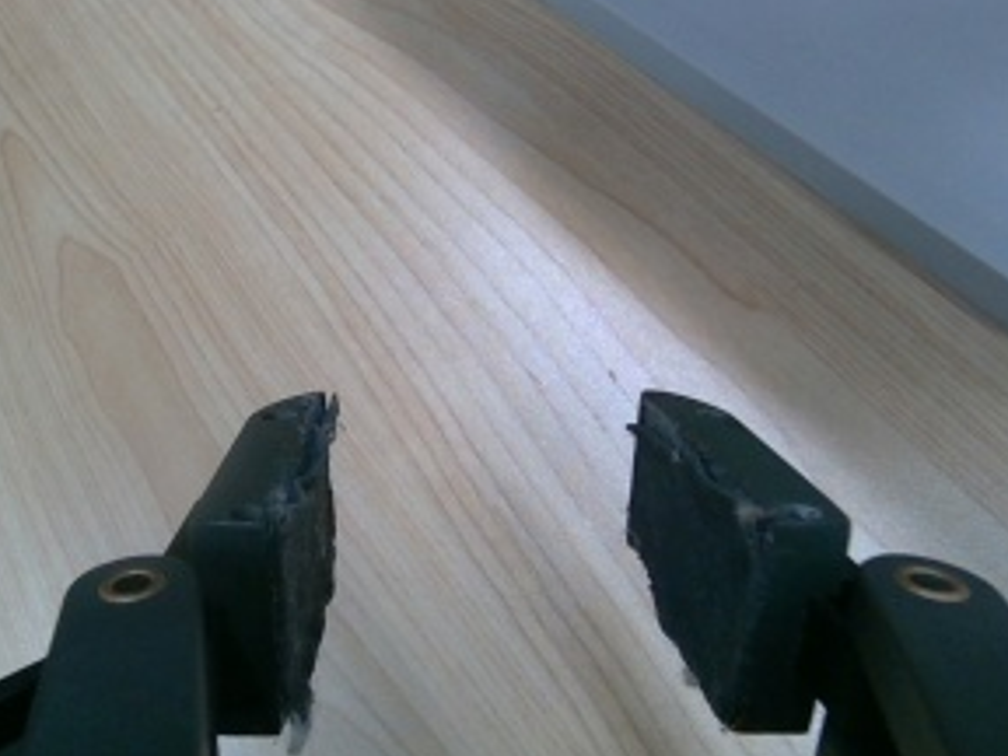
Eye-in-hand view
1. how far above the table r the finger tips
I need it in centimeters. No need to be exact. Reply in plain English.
The drop is 6 cm.
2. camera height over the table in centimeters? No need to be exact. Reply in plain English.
It's 16 cm up.
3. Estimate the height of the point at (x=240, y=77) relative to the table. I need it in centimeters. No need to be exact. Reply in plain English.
It's 0 cm up.
